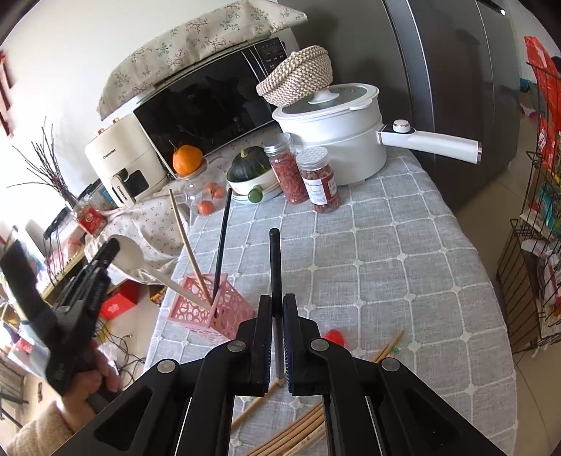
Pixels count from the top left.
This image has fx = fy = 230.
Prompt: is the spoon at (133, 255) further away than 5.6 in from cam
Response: yep

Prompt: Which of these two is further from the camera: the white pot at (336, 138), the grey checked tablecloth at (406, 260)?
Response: The more distant is the white pot.

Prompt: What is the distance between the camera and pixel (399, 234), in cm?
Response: Depth: 33.5 cm.

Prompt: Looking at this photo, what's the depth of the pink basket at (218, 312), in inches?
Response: I'd estimate 10.1 in.

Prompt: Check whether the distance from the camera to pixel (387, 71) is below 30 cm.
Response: nope

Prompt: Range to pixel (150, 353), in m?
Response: It's about 0.338 m away.

